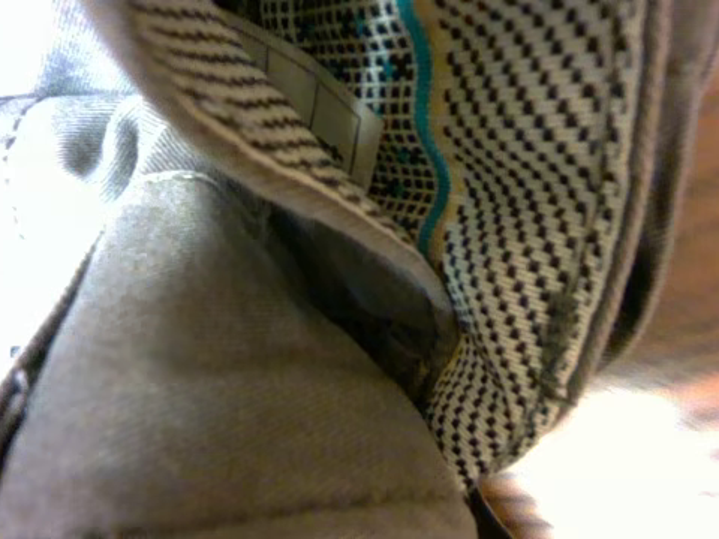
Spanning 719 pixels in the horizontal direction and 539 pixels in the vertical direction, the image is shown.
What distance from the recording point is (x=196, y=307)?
2.77 inches

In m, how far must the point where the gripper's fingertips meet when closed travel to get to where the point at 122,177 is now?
0.081

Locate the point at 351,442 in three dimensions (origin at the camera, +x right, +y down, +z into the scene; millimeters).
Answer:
(-1, 24, 68)

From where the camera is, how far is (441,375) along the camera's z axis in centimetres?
9.1

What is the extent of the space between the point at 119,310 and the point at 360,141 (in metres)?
0.049

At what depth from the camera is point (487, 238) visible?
0.080 metres

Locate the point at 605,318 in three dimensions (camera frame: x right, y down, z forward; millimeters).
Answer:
(38, 7, 72)

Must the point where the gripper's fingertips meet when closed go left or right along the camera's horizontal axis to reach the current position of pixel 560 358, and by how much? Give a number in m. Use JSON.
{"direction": "right", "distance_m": 0.027}

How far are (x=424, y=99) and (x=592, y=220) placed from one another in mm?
34

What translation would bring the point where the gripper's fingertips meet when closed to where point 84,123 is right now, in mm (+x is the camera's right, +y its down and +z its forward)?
(-67, -68, 18)

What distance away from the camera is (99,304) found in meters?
0.072

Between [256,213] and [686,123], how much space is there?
69 mm

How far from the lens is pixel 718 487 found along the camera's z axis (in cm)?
8.4

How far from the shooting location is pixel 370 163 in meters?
0.091

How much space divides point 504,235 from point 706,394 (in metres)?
0.045

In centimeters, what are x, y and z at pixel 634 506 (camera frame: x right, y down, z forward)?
(5.3, 4.6, 9.1)

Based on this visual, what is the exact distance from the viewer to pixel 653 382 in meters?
0.083

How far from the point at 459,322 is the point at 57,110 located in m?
0.103

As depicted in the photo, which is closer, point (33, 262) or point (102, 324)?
point (102, 324)

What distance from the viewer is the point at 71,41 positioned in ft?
0.354

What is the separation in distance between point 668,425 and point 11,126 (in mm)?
158

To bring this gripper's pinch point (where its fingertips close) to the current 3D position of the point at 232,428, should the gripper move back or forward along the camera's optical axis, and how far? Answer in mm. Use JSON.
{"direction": "back", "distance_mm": 34}

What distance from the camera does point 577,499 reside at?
0.095m

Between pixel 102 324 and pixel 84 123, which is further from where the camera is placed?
pixel 84 123
